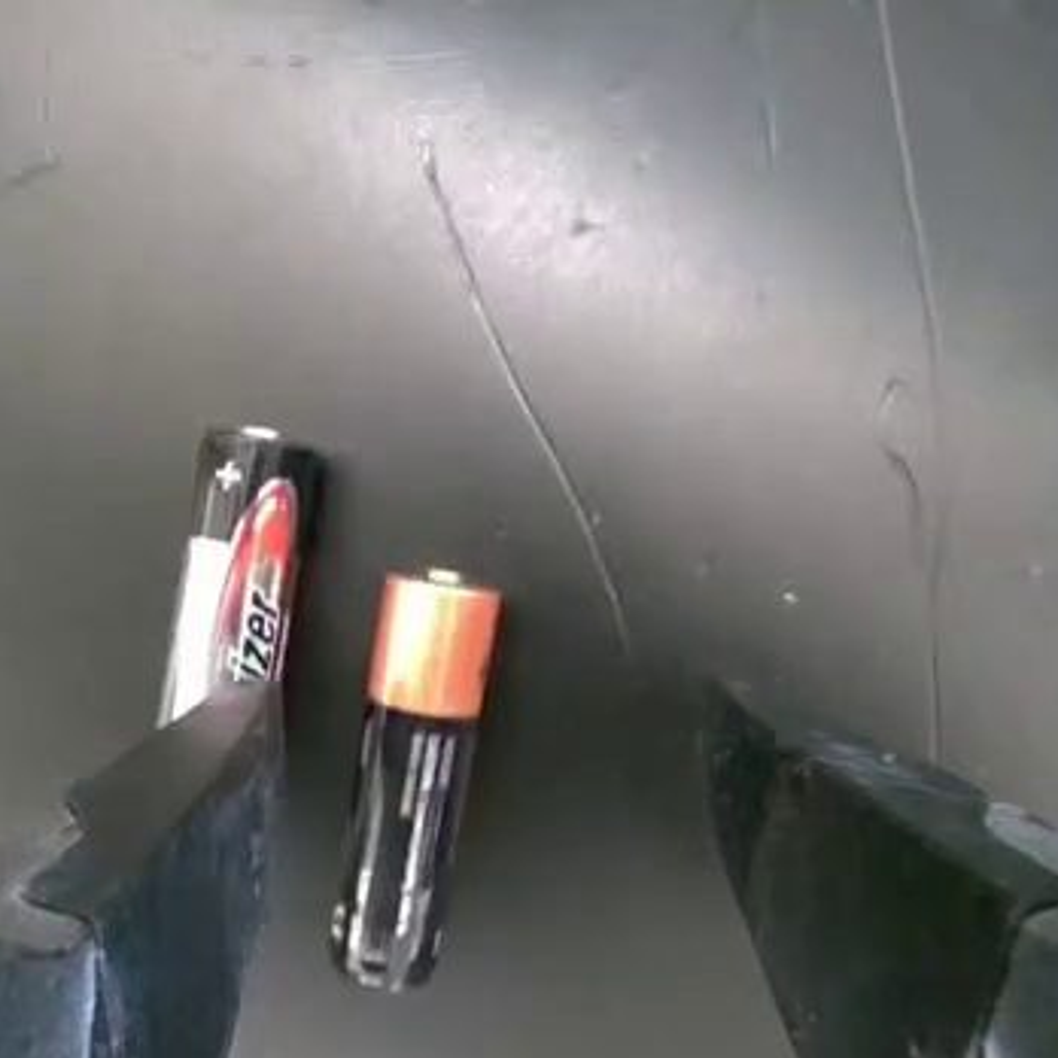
The silvery battery at column 253, row 469 stays where it is. Does the dark copper-ended battery at column 436, row 612 need to be moved left or right to reach it?
left
Considering the gripper fingers open to 30 millimetres, is the dark copper-ended battery at column 436, row 612 narrow enough to fit between them? Return a boolean.
true
